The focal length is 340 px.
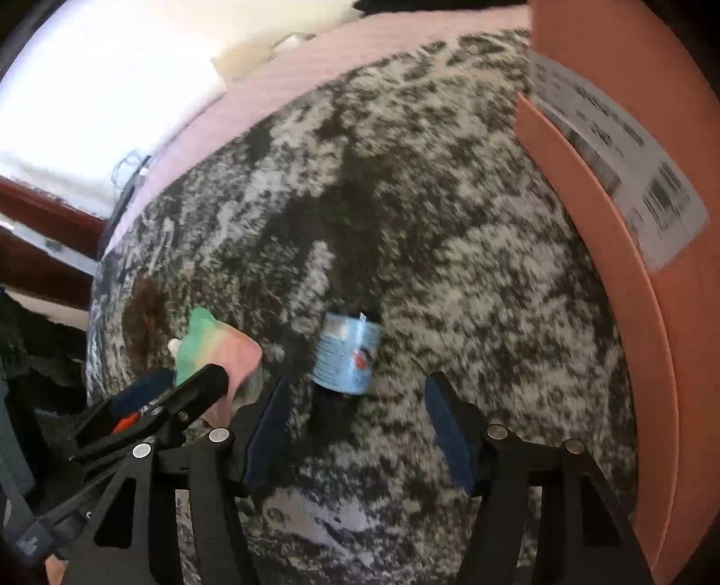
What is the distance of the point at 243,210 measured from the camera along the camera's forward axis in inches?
8.62

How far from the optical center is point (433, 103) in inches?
7.22

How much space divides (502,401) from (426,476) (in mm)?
50

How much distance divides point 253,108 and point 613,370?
32.0 centimetres

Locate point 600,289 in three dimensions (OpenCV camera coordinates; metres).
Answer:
(0.113, -0.003, 0.126)

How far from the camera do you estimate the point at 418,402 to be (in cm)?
14.6

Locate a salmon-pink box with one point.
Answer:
(637, 189)

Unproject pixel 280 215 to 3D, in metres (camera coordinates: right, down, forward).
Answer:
(-0.050, -0.049, 0.204)

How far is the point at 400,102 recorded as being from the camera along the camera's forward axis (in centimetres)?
19.3

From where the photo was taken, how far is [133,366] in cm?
23.3

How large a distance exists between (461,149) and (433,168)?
0.021 m

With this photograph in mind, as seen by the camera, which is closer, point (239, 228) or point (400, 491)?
point (400, 491)

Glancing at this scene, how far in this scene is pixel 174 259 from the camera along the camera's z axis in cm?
23.7

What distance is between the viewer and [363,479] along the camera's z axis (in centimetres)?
14.5

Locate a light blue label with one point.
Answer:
(346, 356)

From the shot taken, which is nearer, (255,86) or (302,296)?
(302,296)

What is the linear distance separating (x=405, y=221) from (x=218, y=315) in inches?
5.20

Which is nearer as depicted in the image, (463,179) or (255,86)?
(463,179)

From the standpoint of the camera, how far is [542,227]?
0.144 m
